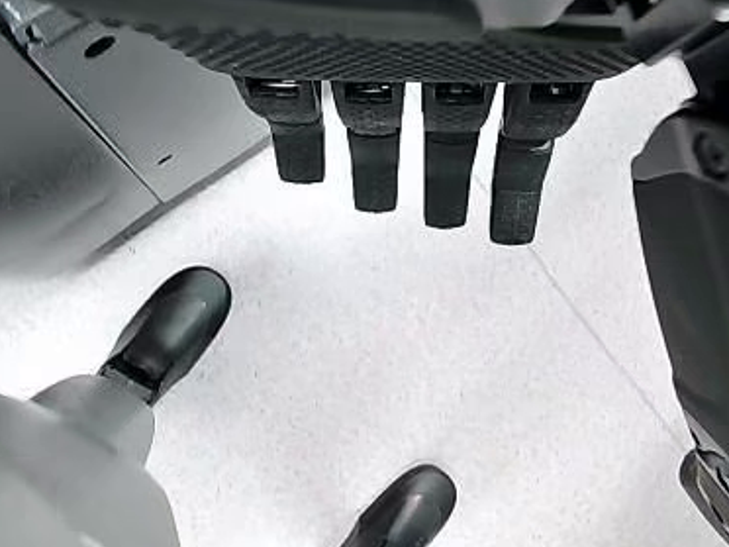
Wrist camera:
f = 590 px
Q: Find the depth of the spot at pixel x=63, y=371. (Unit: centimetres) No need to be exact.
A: 56 cm
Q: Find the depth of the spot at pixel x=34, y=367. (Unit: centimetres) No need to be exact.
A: 55 cm
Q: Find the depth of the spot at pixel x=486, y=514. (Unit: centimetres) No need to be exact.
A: 61 cm
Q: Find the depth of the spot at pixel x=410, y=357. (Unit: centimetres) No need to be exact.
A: 60 cm
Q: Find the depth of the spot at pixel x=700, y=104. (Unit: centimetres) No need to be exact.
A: 6 cm
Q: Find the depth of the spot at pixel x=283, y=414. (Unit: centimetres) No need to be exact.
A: 58 cm
